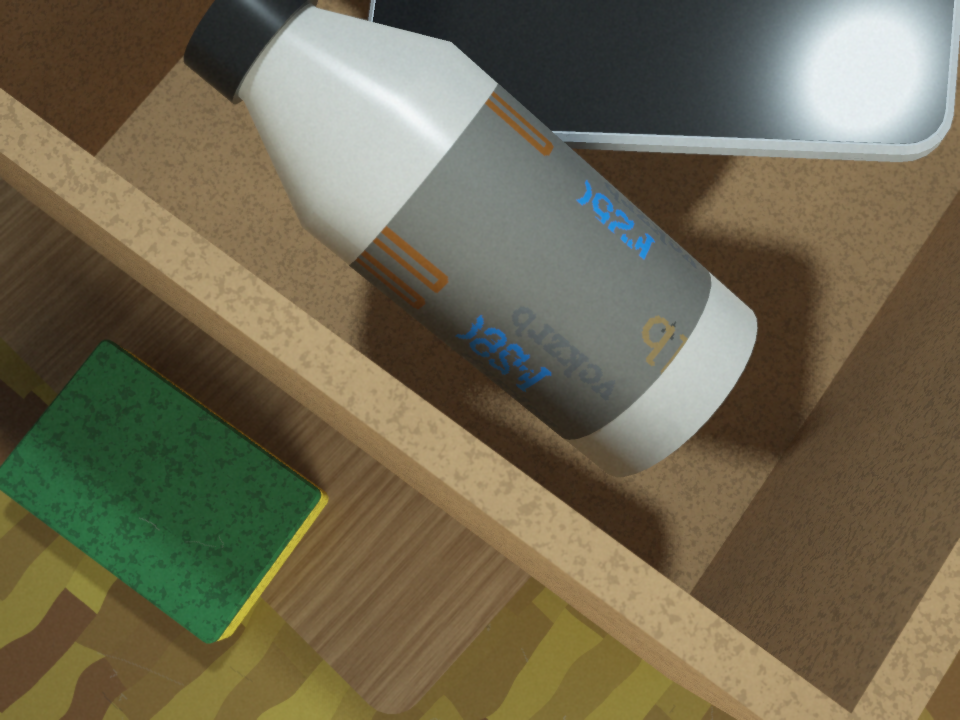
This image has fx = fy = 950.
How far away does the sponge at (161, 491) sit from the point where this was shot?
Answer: 32 centimetres.
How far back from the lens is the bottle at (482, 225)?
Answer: 20 centimetres.
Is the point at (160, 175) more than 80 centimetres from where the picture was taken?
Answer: No.
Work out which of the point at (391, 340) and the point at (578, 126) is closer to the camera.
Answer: The point at (578, 126).
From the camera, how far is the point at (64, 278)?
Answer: 36 centimetres.
